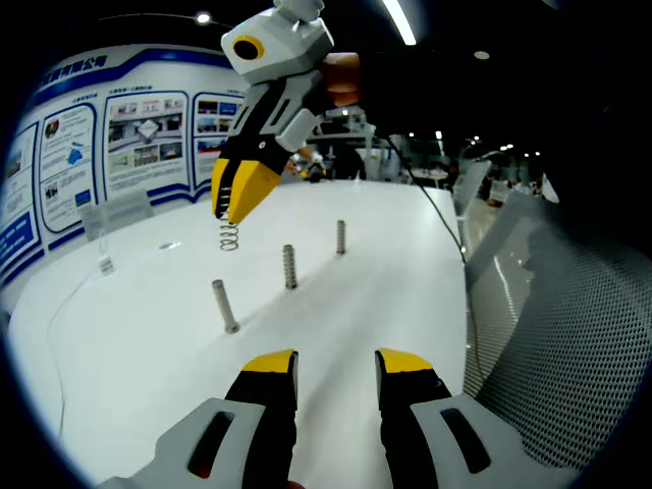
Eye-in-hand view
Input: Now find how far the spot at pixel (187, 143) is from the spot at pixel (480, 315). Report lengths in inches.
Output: 98.0 inches
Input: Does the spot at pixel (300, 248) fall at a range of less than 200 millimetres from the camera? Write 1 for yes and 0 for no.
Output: 0
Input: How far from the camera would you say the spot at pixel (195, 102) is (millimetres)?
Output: 1511 millimetres
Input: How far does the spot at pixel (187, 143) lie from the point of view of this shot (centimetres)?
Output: 164.8 centimetres
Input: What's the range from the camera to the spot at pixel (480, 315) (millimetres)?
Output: 221 millimetres
